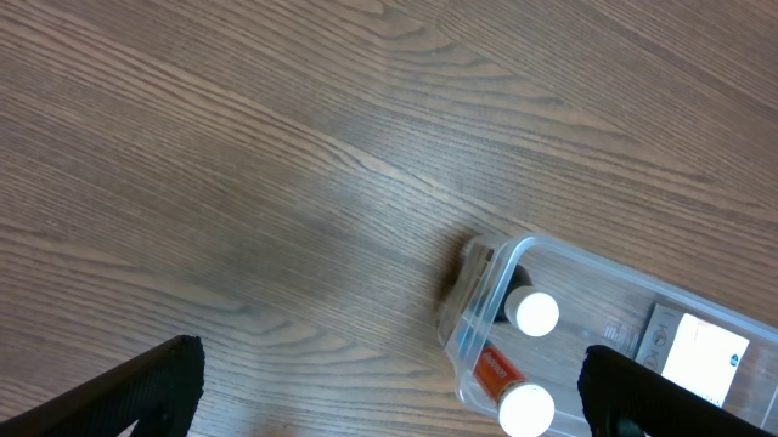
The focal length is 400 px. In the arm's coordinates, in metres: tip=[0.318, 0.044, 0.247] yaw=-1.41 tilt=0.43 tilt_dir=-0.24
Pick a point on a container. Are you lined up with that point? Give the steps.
Container: pixel (609, 296)
Going straight down, the gripper lands at: (337, 240)
Offset right in the image ≈ 0.271 m
Offset up in the image ≈ -0.058 m
Image right, in the arm's axes = (cos(yaw), sin(yaw)) = (cos(-1.41), sin(-1.41)) = (0.160, -0.987)
Image up, in the arm's axes = (-sin(yaw), cos(yaw)) = (0.987, 0.160)
Move = offset right × image right + offset up × image up = 0.271 × (0.160, -0.987) + (-0.058) × (0.987, 0.160) = (-0.014, -0.277) m
New position = tip + move = (0.318, 0.044) + (-0.014, -0.277) = (0.304, -0.233) m
Length of the move = √((-0.014)² + (-0.277)²) = 0.277 m
Lined up (within 0.02 m)? 0.277 ≥ 0.02, so no
